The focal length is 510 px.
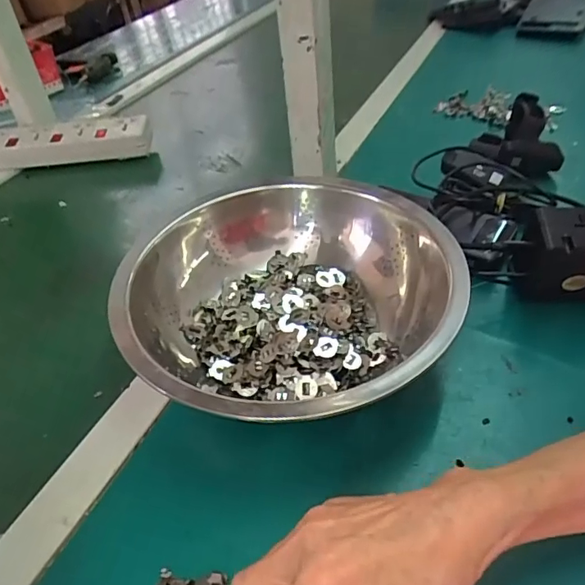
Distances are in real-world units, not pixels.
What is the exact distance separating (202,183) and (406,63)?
40.7 cm

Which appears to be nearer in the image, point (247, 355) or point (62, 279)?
point (247, 355)

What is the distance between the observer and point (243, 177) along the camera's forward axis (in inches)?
27.41

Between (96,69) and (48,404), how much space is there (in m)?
0.795

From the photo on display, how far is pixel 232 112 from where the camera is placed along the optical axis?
3.313ft

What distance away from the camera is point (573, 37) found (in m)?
0.906

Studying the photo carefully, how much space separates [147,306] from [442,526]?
0.929ft

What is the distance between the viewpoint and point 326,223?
1.468 ft

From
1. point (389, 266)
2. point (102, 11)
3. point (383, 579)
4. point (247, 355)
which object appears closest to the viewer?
point (383, 579)

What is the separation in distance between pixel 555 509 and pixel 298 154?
0.428 metres

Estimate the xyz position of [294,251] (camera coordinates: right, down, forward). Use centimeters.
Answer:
(0.2, -4.1, 50.4)

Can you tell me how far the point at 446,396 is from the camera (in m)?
0.375

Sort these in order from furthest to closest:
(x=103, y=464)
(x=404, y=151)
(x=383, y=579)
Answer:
(x=404, y=151), (x=103, y=464), (x=383, y=579)

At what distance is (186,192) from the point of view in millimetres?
652

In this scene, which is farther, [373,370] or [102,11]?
[102,11]

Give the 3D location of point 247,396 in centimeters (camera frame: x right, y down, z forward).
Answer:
(-3.5, 7.9, 38.6)

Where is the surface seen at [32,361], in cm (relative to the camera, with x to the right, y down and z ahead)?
(-22.6, 6.0, 44.0)

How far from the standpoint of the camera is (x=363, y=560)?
223 millimetres

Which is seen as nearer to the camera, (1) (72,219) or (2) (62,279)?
(2) (62,279)

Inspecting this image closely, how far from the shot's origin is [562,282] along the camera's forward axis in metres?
0.417

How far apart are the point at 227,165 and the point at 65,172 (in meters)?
0.238

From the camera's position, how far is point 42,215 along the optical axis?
720 millimetres

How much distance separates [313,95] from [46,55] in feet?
2.201
